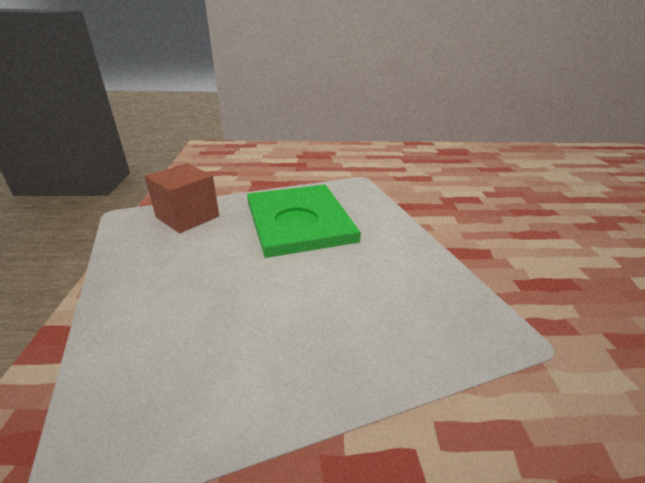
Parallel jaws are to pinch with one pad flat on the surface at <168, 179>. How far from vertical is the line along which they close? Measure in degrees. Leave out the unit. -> 0
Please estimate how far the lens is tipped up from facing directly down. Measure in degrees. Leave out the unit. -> 56
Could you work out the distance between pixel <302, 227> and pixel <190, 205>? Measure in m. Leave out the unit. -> 0.101
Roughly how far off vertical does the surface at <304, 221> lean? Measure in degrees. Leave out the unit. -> 90
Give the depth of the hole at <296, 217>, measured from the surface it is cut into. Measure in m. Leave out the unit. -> 0.004
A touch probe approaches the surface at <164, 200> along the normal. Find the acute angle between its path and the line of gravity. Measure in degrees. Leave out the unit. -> 90
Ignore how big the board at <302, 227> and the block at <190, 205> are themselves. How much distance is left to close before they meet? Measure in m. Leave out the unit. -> 0.030
